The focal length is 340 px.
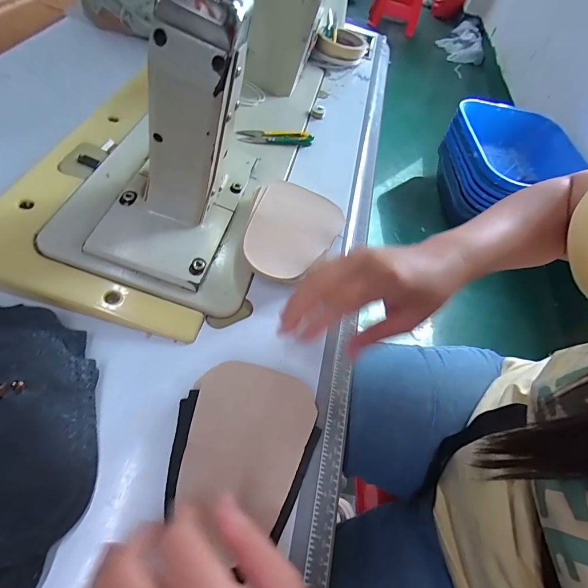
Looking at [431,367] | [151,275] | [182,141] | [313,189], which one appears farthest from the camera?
[313,189]

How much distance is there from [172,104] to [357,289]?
183mm

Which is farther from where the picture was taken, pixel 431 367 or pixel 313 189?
pixel 313 189

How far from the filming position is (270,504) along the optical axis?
0.218 metres

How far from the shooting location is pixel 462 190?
1.404 meters

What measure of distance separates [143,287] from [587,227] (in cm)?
37.5

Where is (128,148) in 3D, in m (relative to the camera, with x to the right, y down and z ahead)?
(-0.169, -0.149, 0.337)

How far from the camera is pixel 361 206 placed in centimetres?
43.0

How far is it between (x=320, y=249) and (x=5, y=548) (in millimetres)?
292

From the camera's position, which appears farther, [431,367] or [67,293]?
[431,367]

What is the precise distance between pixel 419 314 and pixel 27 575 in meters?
0.277

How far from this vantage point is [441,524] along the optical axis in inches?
13.76

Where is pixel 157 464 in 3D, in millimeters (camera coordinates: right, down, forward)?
(-92, 115, 228)

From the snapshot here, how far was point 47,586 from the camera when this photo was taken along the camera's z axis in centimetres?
18.4

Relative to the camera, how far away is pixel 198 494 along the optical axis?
20.7cm

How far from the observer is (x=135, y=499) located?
21.5cm

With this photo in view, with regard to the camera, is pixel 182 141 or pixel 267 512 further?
pixel 182 141

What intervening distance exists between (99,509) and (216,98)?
0.902 feet

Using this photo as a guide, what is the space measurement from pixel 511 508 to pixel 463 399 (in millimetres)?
114

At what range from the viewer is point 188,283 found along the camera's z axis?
28.9cm

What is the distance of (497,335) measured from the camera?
1.319 meters

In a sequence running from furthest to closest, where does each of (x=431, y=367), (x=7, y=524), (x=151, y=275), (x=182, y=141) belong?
1. (x=431, y=367)
2. (x=151, y=275)
3. (x=182, y=141)
4. (x=7, y=524)

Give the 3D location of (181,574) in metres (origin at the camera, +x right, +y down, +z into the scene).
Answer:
(-0.051, 0.126, 0.153)
